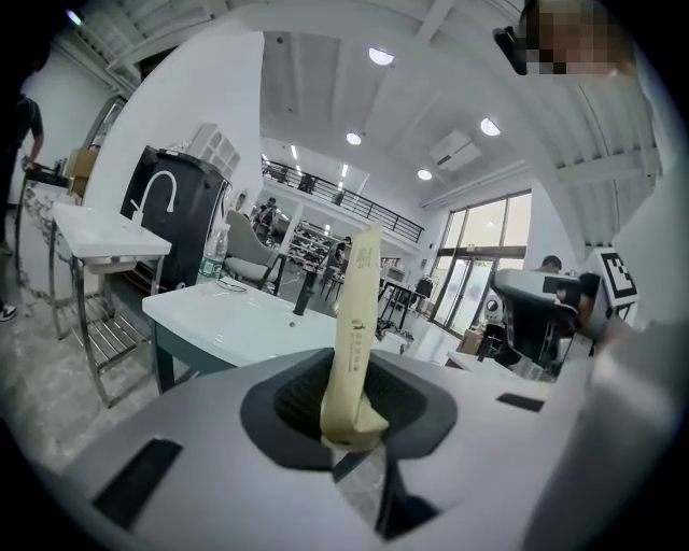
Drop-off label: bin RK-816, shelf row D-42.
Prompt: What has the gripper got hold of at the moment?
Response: A slim, pale yellow paper packet

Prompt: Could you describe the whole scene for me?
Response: This is a wide fisheye view of a bright, high-ceilinged indoor workspace with white walls, round ceiling lights and an upper level behind a dark railing. A gripper in the foreground holds a pale yellow packet near a white table, with a plastic bottle and a white faucet off to the left. Chairs, desks, several people and tall glass doors can be seen further back.

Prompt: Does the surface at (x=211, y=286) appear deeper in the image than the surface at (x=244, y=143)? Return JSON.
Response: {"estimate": false}

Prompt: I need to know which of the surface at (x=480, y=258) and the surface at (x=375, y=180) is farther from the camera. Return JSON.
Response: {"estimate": "surface at (x=375, y=180)"}

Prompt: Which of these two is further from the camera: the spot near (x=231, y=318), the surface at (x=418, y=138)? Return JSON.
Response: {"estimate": "surface at (x=418, y=138)"}

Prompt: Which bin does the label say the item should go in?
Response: The label says it should go in bin RK-816.

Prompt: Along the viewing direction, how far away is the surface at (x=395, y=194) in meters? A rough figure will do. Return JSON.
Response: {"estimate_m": 6.0}

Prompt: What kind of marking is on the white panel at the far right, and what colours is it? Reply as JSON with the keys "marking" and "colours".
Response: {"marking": "square block pattern, like a fiducial marker", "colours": ["black", "white"]}

